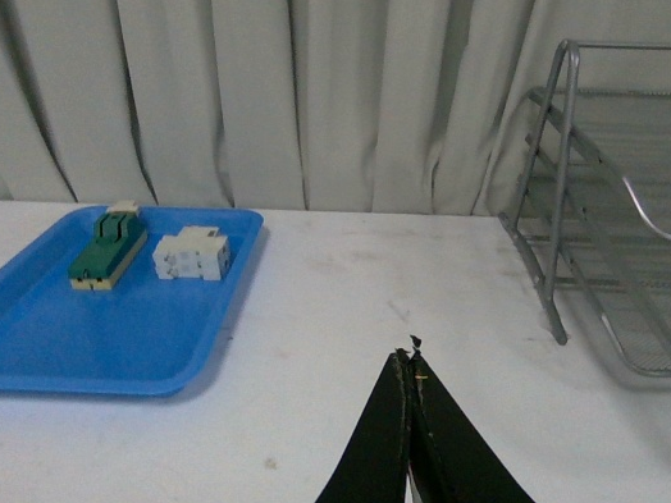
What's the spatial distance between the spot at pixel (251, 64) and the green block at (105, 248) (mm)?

278 millimeters

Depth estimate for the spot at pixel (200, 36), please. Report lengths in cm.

60.3 centimeters

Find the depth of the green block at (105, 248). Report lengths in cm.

60.0 centimeters

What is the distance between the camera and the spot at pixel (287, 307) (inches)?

21.8 inches

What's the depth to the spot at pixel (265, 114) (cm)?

65.5 centimeters

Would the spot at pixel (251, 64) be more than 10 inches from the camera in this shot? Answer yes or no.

Yes

